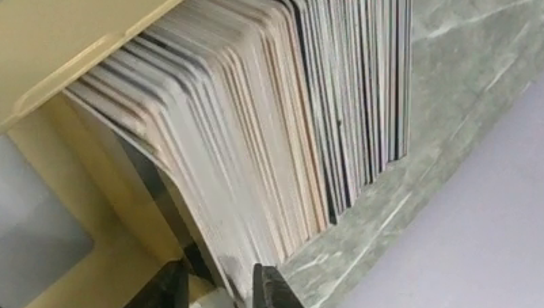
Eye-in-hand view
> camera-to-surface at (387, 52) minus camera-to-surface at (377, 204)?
My estimate is -8.3 inches.
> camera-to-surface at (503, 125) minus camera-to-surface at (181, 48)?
My estimate is 14.2 inches.
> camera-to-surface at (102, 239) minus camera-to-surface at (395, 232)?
My estimate is -8.9 inches.
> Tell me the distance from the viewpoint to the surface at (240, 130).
Roughly 5.0 inches.
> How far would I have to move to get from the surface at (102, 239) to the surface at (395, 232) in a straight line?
About 10.5 inches.
